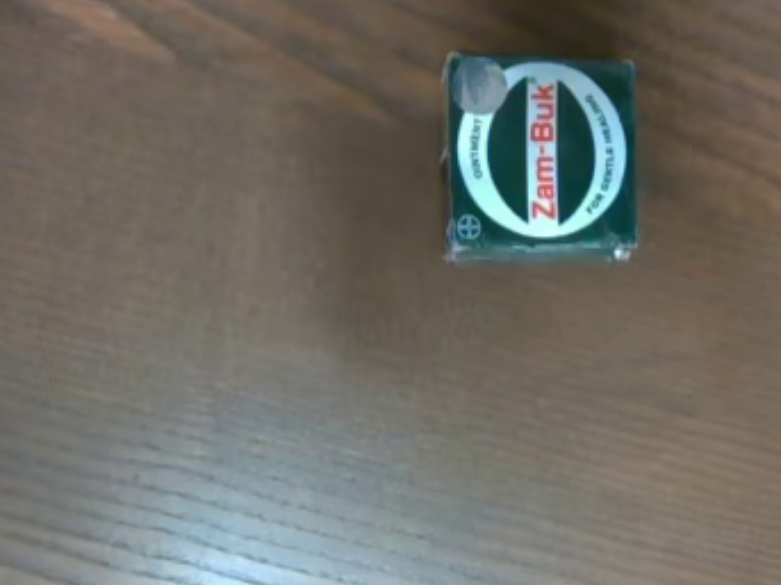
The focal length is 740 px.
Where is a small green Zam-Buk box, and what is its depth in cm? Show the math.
Location: (543, 112)
Endpoints: (540, 60), (540, 260)
Size in the image = 260 − 60 = 200 px
Real size ≈ 6.4 cm
Depth = focal length × real size / size in the image = 740 × 6.4 / 200 = 23.7 cm
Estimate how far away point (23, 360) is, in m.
0.244
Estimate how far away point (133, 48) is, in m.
0.245
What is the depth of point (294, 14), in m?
0.251
